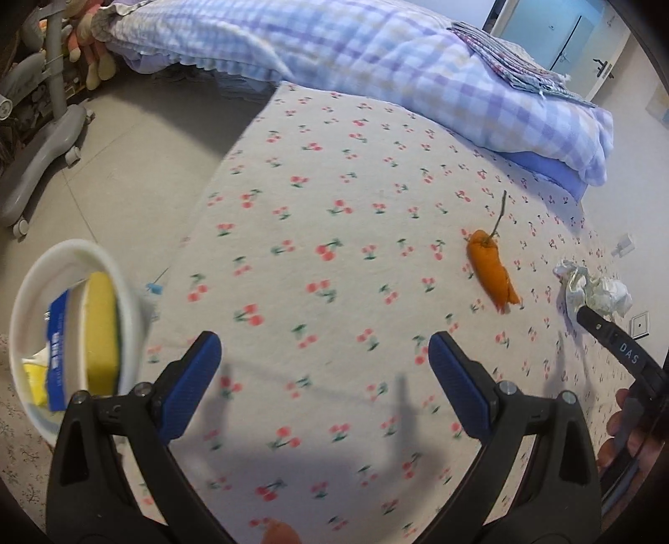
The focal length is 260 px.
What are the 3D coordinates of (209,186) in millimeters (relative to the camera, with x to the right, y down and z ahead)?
(-96, -64, 193)

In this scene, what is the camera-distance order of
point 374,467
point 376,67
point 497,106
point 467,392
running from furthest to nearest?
point 376,67, point 497,106, point 374,467, point 467,392

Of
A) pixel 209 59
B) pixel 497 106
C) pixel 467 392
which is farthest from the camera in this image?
pixel 209 59

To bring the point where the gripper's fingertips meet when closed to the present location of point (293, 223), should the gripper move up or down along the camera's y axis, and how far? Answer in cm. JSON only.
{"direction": "up", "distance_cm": 6.3}

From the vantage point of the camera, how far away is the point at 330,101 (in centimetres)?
26.0

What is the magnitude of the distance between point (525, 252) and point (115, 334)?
1.198 ft

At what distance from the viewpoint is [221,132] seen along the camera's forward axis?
25.21 inches

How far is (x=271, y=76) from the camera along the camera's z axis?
1.313 feet

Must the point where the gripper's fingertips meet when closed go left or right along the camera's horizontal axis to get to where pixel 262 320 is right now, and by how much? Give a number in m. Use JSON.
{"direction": "left", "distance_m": 0.036}

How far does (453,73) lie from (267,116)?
236mm

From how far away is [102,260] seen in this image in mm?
146

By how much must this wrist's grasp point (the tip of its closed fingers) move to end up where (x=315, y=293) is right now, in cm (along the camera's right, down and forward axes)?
(-0.6, -1.7, 2.6)

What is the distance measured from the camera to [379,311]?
157mm

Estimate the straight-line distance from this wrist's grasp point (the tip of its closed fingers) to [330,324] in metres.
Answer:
0.02

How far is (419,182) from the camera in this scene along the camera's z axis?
21.3cm

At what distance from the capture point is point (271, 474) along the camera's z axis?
0.347 ft

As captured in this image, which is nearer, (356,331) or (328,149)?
(356,331)

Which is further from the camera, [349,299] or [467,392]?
[349,299]

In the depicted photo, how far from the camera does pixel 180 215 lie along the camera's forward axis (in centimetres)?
51.3

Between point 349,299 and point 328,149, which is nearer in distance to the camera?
point 349,299

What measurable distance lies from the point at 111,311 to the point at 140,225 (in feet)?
1.50

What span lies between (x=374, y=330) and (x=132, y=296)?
0.17 m

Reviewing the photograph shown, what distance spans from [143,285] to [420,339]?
1.690ft

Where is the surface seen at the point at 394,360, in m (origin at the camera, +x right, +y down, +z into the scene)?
(0.043, 0.059, 0.145)

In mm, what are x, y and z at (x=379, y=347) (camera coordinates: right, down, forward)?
(33, 51, 147)

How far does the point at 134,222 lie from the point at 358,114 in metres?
0.55

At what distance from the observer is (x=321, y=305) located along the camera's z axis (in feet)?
0.50
